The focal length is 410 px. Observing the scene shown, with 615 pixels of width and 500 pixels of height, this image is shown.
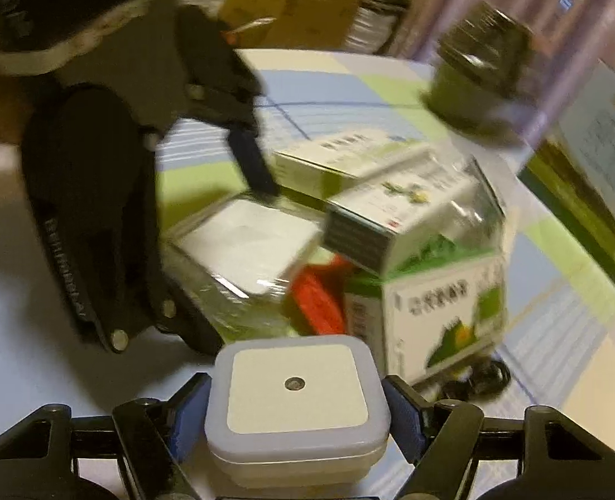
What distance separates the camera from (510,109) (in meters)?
0.50

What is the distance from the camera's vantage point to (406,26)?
1.33 metres

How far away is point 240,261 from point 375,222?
0.198ft

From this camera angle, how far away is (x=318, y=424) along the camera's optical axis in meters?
0.10

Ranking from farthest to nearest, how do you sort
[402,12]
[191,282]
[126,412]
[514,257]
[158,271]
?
[402,12] > [514,257] > [191,282] > [158,271] > [126,412]

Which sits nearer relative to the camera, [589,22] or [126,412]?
[126,412]

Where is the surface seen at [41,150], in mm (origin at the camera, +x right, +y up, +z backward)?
(-70, 28, -92)

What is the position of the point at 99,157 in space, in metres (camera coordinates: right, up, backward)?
(-0.059, 0.027, -0.107)

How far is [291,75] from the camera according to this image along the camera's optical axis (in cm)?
39.0

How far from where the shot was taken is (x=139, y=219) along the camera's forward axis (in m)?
0.13

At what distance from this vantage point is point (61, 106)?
0.09 metres

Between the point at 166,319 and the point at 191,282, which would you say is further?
the point at 191,282

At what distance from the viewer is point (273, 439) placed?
0.324 feet

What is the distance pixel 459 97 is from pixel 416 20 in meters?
1.08

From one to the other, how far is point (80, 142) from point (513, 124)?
593 millimetres

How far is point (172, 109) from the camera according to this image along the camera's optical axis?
0.13m

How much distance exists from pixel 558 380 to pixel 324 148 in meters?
0.22
